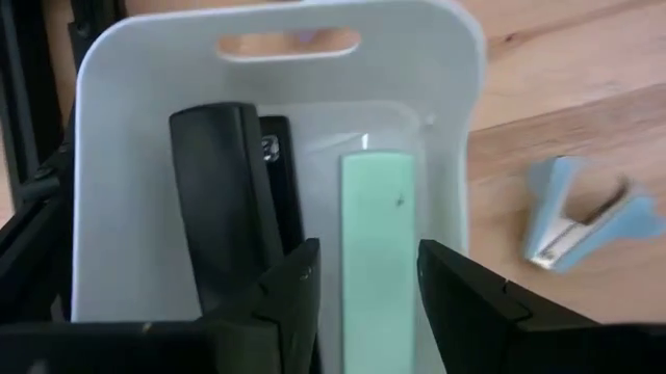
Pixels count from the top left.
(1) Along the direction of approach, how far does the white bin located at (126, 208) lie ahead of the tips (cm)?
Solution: 2.7 centimeters
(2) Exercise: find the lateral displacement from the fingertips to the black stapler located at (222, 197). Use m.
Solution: 0.055 meters to the left
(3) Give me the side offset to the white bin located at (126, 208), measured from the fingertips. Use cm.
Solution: 9.4 centimeters to the left
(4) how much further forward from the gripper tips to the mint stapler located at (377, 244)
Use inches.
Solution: 0.9 inches
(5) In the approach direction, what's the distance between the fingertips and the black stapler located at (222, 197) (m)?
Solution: 0.028 meters
